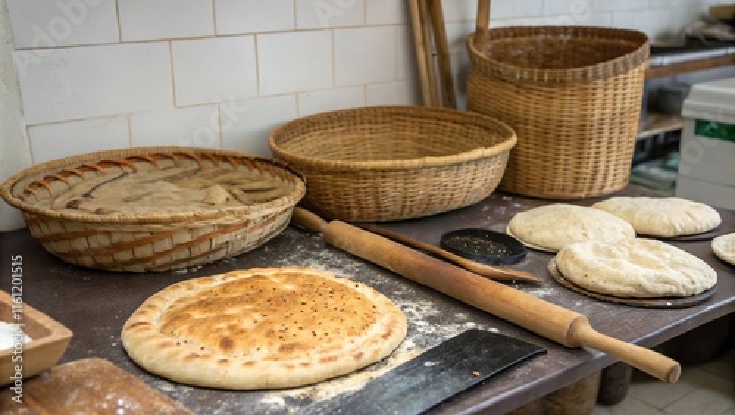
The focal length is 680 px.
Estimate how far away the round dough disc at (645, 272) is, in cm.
125.8
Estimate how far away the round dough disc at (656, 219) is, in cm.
154.9
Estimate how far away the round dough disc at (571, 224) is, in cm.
149.3
